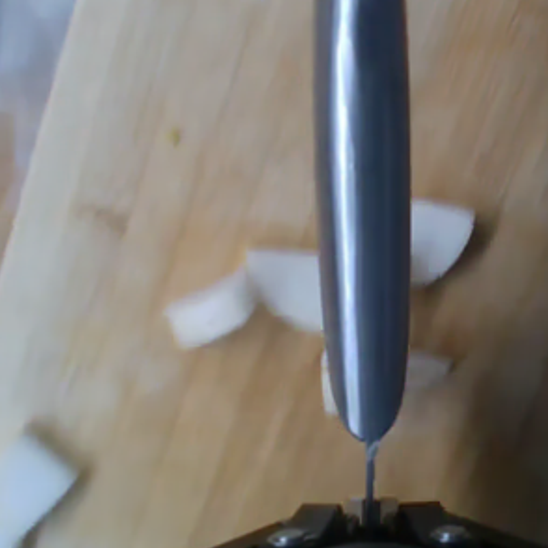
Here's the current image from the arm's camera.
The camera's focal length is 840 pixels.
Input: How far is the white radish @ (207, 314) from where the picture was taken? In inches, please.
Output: ~11.2 in
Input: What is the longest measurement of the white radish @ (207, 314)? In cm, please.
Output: ~3.1 cm
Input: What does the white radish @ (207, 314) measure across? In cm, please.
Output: ~1.7 cm
